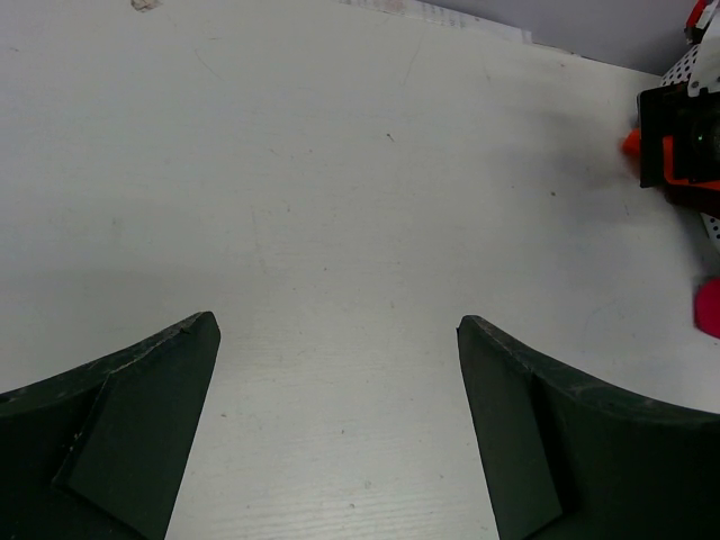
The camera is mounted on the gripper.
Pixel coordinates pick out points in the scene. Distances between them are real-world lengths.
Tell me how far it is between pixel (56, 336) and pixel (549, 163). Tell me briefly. About 52.4 cm apart.
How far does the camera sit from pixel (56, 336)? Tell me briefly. Close to 31.4 cm.
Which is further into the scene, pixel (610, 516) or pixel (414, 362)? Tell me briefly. The more distant is pixel (414, 362).
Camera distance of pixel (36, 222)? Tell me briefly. It's 33.1 cm away.
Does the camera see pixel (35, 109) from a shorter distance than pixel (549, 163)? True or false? True
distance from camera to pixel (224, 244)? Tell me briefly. Pixel (224, 244) sits about 37.2 cm away.
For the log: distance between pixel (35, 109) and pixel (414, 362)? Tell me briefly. The distance is about 38.1 cm.
